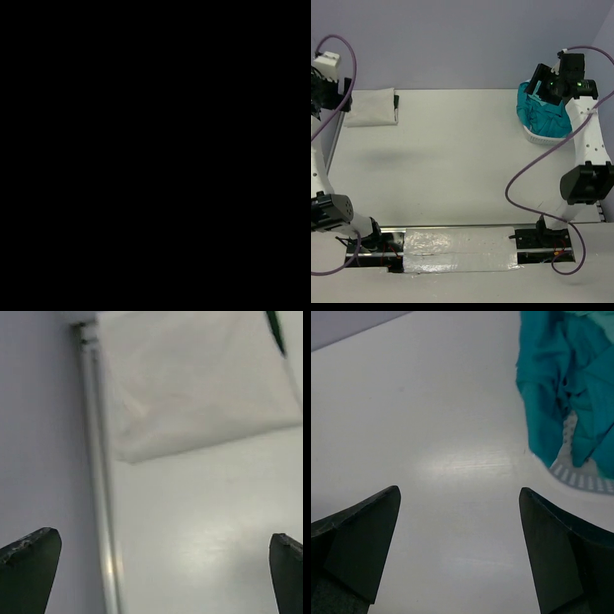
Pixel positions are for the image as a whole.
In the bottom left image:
1. Find the depth of the spot at pixel (297, 408). In mm, please. No need to be exact. Digits only.
461
2. i need the depth for the folded white t-shirt @ (198, 365)
In mm, please. No need to be exact. Digits only.
495
3. Given 240mm, is the spot at pixel (72, 511) nearer the camera than that?
No.
